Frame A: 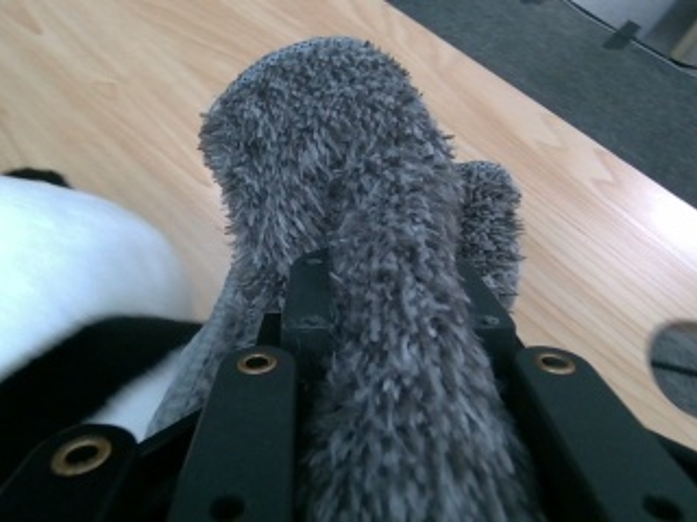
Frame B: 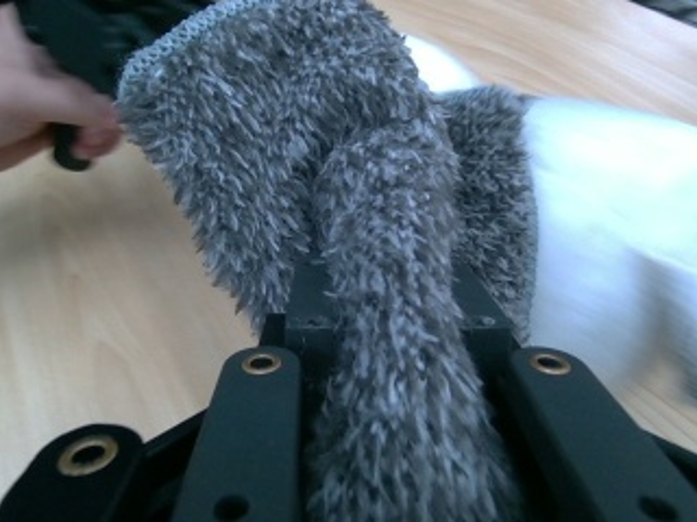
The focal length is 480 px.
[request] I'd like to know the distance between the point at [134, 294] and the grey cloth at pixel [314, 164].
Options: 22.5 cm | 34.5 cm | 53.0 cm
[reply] 22.5 cm
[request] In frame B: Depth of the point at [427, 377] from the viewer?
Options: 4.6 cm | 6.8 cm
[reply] 6.8 cm
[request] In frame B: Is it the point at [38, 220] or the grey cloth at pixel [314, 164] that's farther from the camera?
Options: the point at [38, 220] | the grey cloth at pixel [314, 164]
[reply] the point at [38, 220]
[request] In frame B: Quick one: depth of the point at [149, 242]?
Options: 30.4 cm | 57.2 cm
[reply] 30.4 cm
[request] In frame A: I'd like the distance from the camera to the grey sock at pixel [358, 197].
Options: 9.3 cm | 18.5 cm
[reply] 9.3 cm
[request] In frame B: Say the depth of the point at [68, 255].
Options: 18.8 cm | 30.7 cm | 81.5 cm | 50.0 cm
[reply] 30.7 cm
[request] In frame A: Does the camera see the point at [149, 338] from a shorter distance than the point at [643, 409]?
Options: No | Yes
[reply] Yes
